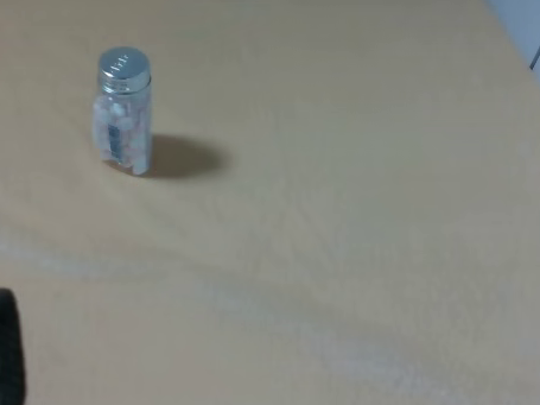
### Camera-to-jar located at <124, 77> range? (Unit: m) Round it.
0.43

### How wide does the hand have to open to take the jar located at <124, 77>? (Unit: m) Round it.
0.04

